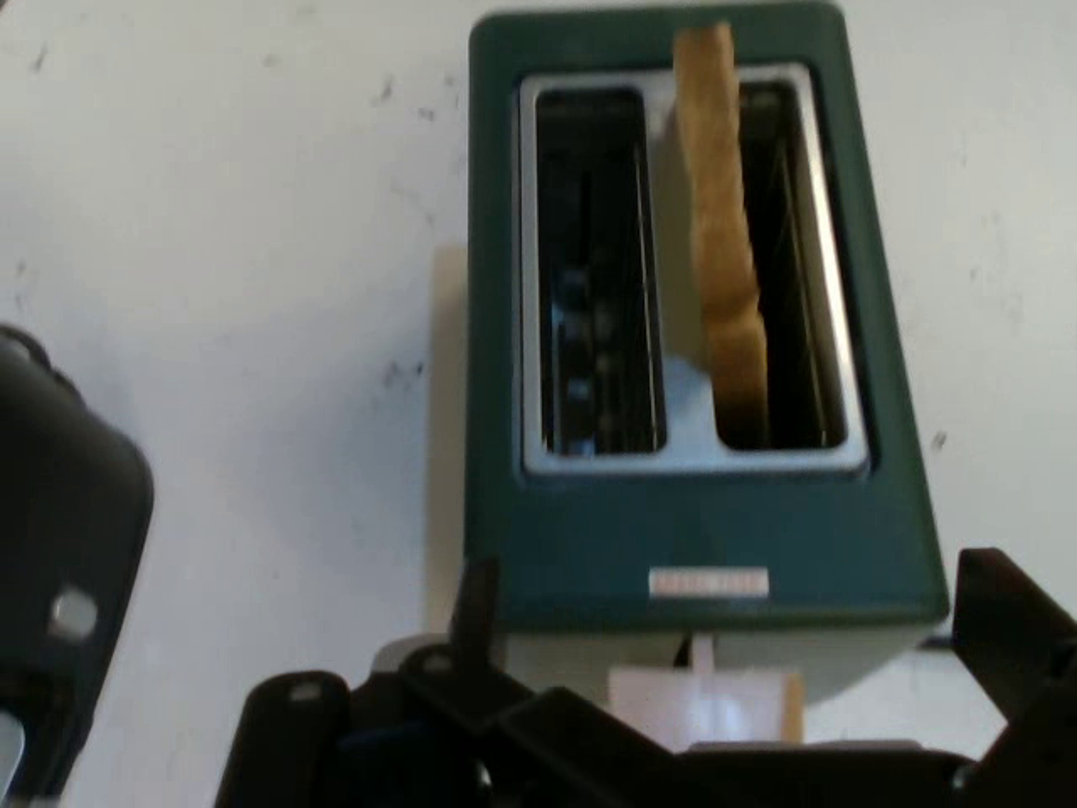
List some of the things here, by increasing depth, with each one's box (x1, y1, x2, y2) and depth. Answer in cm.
1. bread slice: [675, 24, 769, 448]; 26.6 cm
2. green toaster: [464, 3, 949, 678]; 27.2 cm

